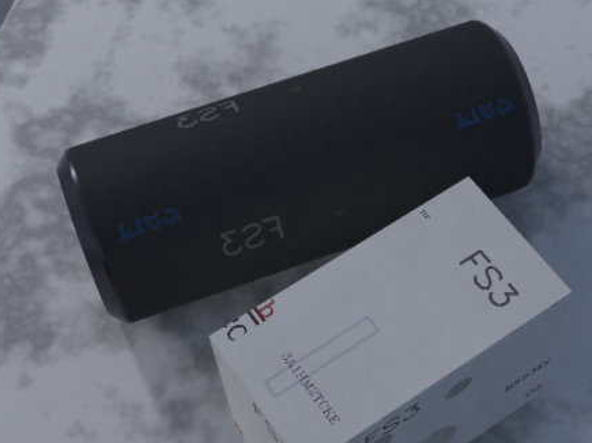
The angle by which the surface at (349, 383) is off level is 0°.
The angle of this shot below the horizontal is 59°.
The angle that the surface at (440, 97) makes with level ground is 17°.
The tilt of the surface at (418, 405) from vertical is 1°.
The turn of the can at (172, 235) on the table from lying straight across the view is 20°.
